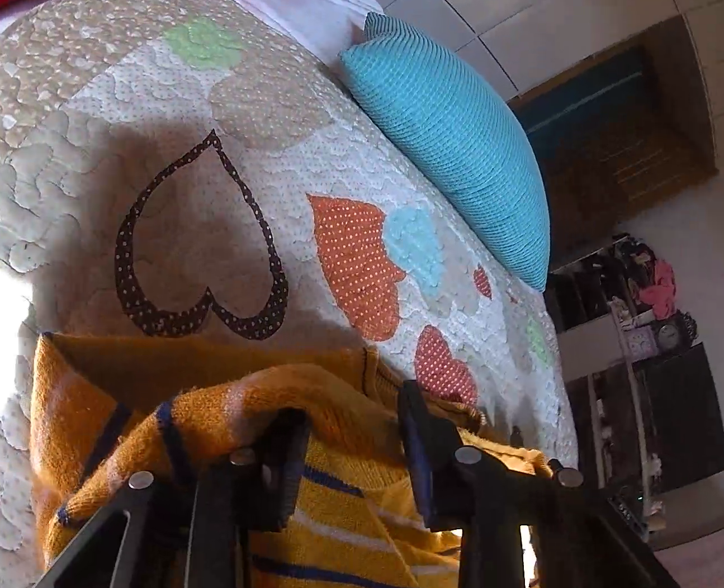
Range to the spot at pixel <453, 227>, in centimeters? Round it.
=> 39 centimeters
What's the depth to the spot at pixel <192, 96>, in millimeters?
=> 181 millimeters
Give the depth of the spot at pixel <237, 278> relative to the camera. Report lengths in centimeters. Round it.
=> 18 centimeters
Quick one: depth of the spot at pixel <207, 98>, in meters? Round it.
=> 0.19 meters
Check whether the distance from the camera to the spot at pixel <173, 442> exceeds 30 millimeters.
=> yes
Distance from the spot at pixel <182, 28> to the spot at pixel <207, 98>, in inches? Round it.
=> 3 inches
